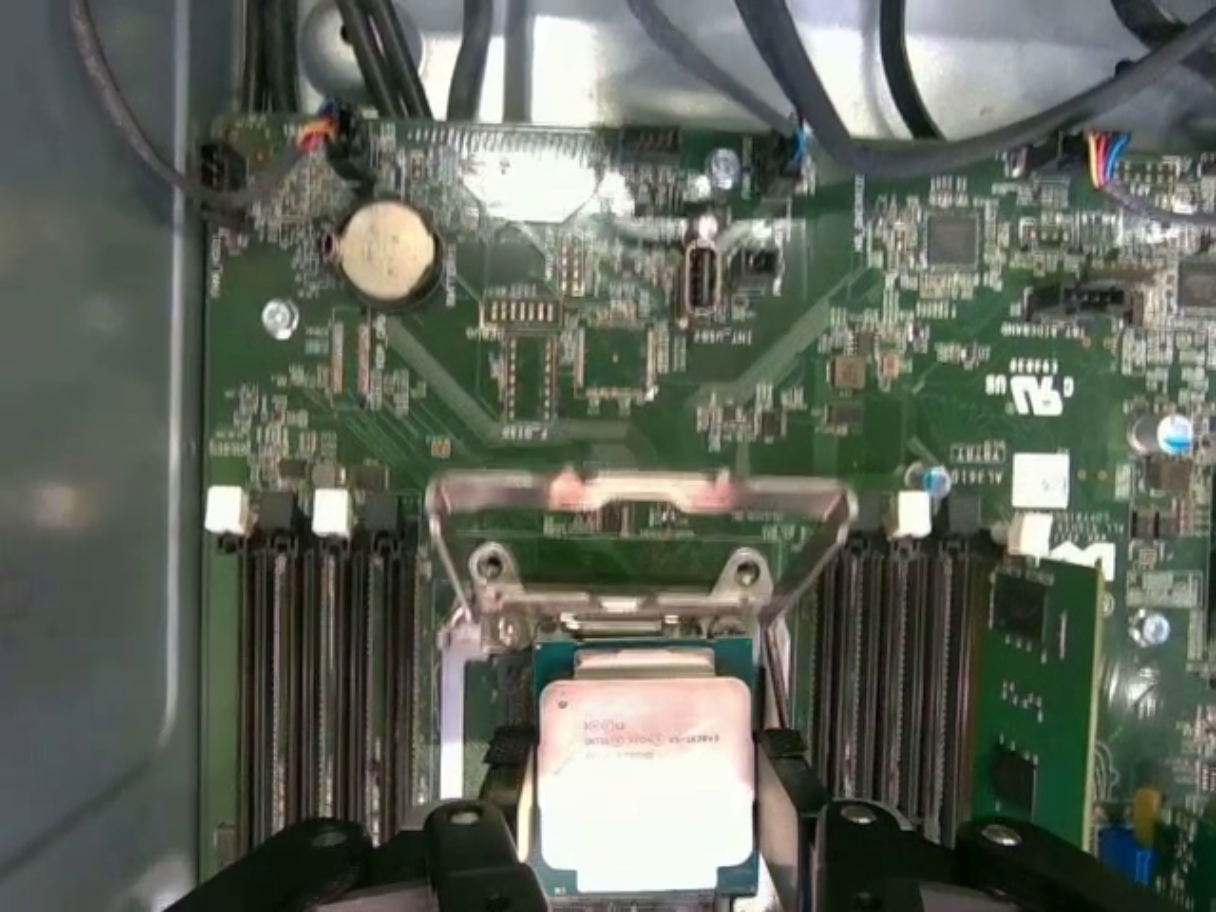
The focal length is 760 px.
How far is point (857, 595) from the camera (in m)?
0.16
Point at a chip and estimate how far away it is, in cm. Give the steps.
Position in the image: (952, 236)
Edge pixels: (928, 238), (977, 241)
Span in the image = sqrt((977 - 928)^2 + (241 - 238)^2) = 49 px
True span: about 1.1 cm
Distance from the camera = focal length * true span / span in the image = 760 * 1.1 / 49 = 17.1 cm
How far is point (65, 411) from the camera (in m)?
0.12
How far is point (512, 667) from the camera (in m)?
0.16
